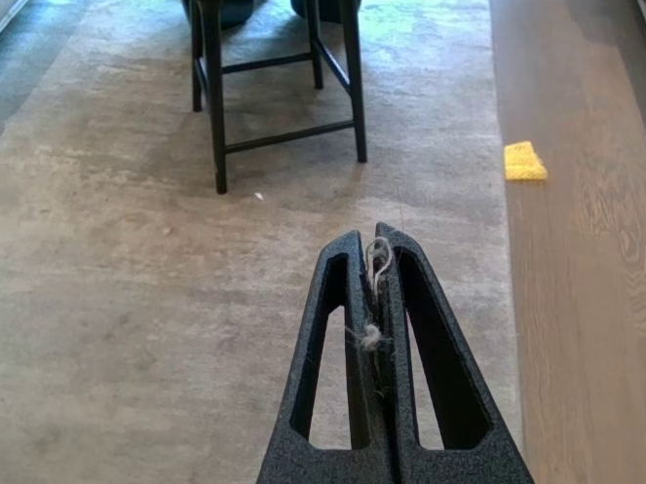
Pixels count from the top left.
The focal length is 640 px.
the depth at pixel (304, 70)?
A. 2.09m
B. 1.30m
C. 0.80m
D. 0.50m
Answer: A
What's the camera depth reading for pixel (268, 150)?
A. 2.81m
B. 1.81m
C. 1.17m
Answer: B
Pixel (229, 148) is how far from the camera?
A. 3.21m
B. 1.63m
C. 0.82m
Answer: B
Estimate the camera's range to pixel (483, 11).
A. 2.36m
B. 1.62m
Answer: A
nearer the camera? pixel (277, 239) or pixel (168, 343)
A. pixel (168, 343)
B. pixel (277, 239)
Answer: A
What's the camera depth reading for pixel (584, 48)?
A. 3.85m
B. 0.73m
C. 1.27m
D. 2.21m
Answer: D
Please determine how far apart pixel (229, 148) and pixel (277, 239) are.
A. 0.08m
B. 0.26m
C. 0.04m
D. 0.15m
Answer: B
